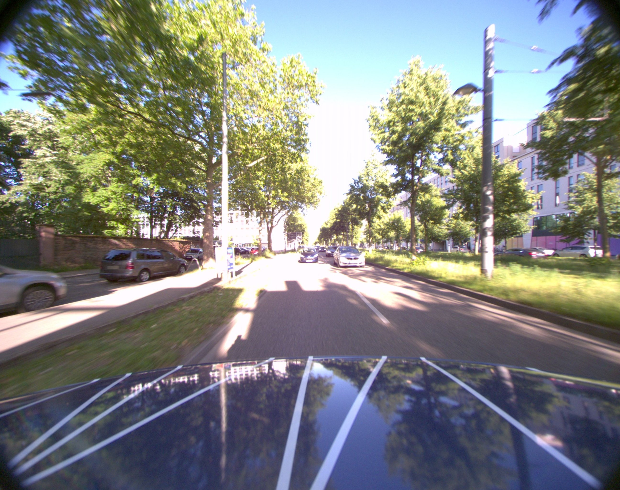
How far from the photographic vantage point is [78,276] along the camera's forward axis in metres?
14.1

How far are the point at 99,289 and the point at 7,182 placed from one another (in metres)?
35.1

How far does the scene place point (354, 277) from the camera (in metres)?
11.2

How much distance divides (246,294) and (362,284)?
15.7ft

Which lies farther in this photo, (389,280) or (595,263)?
(595,263)

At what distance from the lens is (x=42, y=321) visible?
452 centimetres

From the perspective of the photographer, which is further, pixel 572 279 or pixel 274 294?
pixel 572 279

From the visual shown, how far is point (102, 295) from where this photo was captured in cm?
792

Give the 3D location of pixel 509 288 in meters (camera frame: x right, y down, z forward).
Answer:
(5.96, 1.23, 6.55)

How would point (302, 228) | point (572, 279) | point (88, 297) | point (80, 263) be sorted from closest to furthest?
point (88, 297)
point (572, 279)
point (80, 263)
point (302, 228)

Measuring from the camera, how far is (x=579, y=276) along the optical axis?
32.1 feet

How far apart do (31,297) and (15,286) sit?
0.40 metres

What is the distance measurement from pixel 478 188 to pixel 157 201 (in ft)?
114

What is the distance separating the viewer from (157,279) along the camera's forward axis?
40.2 feet

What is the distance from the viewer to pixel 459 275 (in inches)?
358

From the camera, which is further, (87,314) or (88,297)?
(88,297)

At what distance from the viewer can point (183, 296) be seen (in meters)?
6.36

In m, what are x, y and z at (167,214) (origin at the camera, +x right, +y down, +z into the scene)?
(-19.63, -4.43, 29.65)

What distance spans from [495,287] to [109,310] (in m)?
10.9

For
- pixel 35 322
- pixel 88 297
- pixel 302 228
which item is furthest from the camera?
pixel 302 228

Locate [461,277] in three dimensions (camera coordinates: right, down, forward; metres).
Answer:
(6.30, 1.25, 9.13)

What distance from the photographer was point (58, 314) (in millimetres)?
4936

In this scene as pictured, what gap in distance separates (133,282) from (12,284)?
5.58 meters
